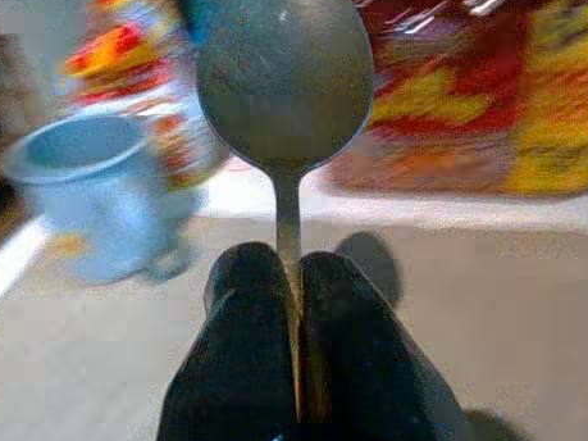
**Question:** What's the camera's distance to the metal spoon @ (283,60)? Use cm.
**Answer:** 12.6

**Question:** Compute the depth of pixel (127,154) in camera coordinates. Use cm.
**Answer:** 27.1

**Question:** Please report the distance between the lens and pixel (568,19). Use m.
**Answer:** 0.268

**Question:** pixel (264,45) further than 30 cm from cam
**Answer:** no

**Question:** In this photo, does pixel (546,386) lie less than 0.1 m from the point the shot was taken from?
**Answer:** no

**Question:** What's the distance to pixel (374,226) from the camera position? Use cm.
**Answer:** 32.8

